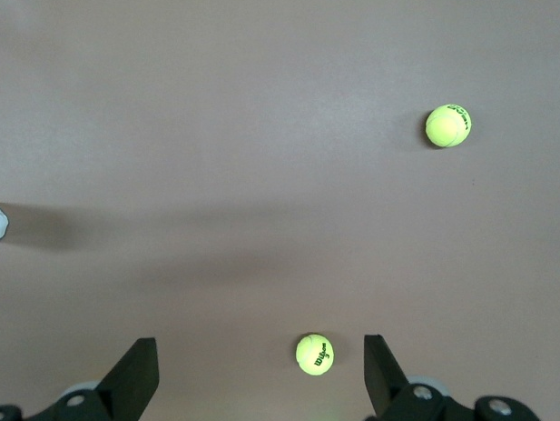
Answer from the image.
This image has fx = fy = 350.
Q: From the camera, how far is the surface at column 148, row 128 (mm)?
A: approx. 614 mm
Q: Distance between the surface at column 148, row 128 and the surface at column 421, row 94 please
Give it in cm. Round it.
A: approx. 47 cm
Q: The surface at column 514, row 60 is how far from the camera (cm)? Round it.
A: approx. 57 cm
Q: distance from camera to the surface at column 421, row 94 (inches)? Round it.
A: approx. 23 in
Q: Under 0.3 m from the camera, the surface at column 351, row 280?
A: no
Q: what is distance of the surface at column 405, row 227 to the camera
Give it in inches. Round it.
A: approx. 25 in
